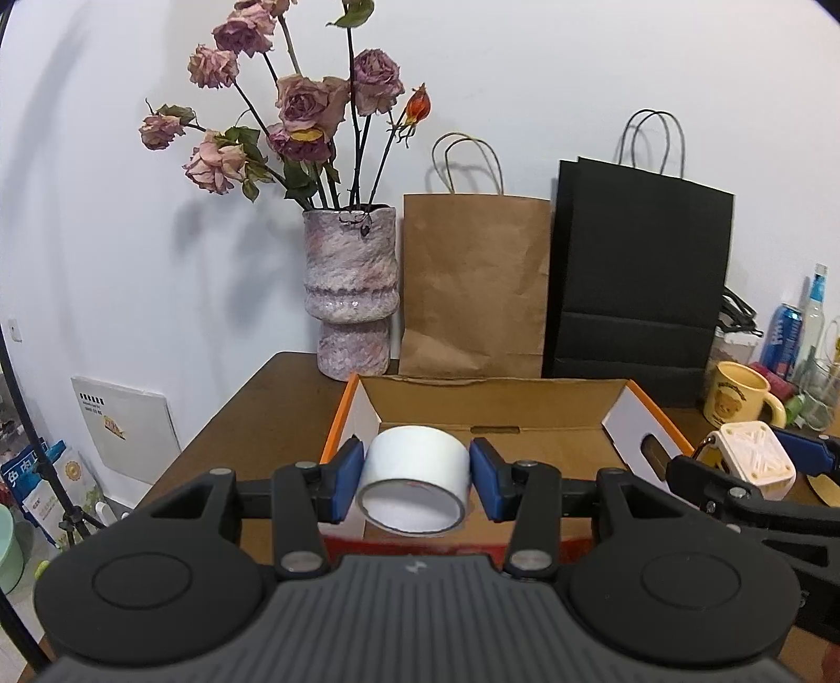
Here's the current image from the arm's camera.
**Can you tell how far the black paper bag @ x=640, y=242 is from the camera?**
42.5 cm

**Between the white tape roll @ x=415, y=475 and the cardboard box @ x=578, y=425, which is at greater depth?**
the cardboard box

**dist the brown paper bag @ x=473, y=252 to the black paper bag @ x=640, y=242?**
22.1 cm

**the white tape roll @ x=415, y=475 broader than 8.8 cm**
no

